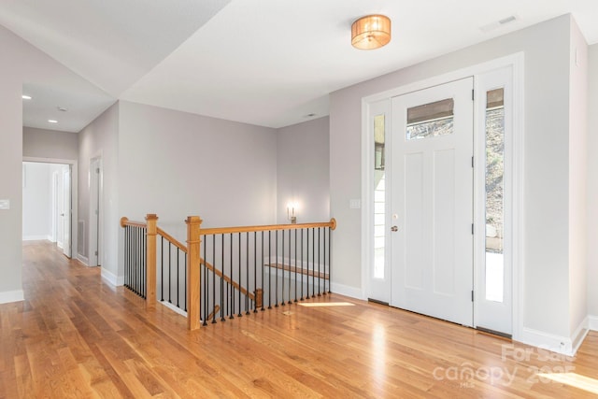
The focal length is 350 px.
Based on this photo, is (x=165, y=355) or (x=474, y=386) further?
(x=165, y=355)

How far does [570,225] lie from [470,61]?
166 centimetres

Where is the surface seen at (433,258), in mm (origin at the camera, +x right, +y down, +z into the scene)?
(1353, 594, 3549)

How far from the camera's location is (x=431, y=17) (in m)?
2.77

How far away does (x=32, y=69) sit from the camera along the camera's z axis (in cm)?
431

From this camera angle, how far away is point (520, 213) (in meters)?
2.94

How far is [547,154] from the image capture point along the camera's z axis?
2814 millimetres

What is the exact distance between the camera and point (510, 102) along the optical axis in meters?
3.01

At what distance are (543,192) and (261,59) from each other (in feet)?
9.23

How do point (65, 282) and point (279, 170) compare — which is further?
point (279, 170)

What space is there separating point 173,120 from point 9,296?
310 cm

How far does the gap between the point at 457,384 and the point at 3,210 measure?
495cm

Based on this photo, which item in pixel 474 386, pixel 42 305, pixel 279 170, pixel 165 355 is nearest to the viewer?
pixel 474 386

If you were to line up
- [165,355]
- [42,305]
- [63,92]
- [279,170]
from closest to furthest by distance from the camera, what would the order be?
[165,355] < [42,305] < [63,92] < [279,170]

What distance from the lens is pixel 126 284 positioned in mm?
4891

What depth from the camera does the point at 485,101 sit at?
3182 mm

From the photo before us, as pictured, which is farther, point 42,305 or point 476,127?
point 42,305

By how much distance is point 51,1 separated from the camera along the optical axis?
10.5ft

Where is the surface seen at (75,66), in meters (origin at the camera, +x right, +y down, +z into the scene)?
(-2.86, -1.70, 4.50)

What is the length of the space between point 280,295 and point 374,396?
446cm

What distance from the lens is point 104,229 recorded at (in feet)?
18.2

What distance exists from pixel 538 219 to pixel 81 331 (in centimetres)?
403

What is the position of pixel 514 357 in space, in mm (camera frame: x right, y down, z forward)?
(1625, 1192, 2654)
